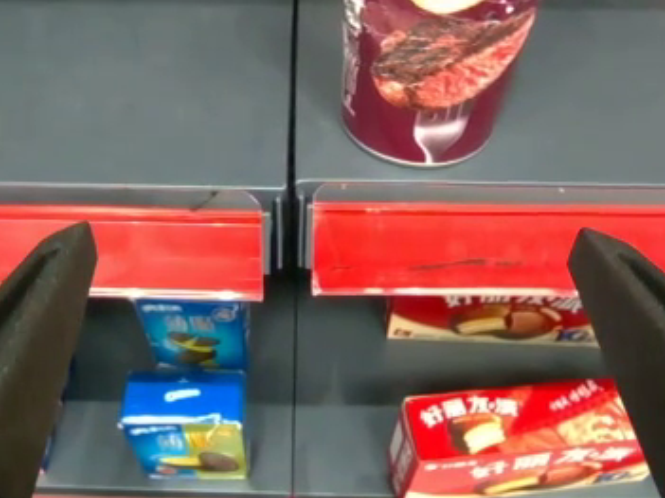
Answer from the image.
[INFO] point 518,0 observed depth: 20.5 centimeters
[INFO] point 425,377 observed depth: 65.1 centimeters
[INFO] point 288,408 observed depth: 62.4 centimeters
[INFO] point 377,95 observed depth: 24.2 centimeters
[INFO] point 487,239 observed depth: 25.5 centimeters
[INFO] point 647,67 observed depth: 30.8 centimeters
